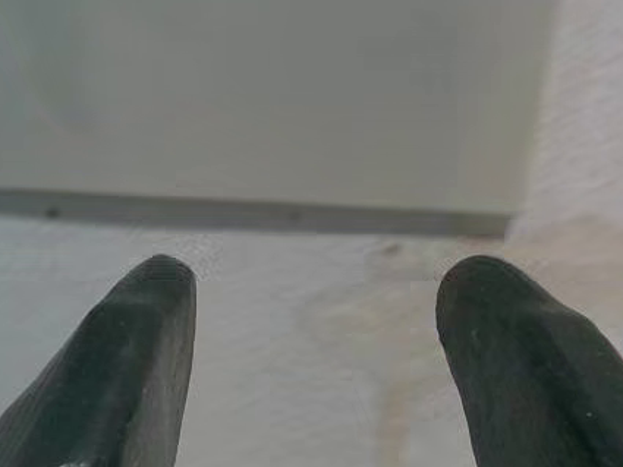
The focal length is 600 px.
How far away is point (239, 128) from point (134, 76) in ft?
0.113

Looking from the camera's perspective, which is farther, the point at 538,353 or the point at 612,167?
the point at 612,167

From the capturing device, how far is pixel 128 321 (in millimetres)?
70

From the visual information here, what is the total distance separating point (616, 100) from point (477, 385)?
12.0cm

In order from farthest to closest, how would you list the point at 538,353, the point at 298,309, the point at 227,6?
the point at 298,309, the point at 227,6, the point at 538,353

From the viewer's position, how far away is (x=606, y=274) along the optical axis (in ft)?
0.635

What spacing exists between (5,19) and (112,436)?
0.157 m

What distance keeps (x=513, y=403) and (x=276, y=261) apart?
132mm

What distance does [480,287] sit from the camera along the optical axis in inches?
3.53

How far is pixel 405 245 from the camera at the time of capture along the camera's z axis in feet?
0.633

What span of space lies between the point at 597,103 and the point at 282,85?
0.088m

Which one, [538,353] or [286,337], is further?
[286,337]

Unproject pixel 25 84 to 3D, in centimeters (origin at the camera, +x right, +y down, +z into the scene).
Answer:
(-8.8, -4.6, 17.7)

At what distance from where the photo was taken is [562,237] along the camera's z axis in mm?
189

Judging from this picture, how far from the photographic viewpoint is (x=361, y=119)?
0.175 meters

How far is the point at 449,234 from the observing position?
0.190 metres

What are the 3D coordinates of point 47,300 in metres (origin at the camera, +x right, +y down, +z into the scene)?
(-0.097, 0.025, 0.212)

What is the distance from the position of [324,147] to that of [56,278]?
0.356 ft

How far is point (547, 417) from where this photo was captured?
6.5cm

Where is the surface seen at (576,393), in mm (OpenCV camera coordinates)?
(27, 17, 63)

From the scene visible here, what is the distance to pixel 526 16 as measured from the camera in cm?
16.3

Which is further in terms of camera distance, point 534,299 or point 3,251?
point 3,251

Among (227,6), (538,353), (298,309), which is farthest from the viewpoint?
(298,309)
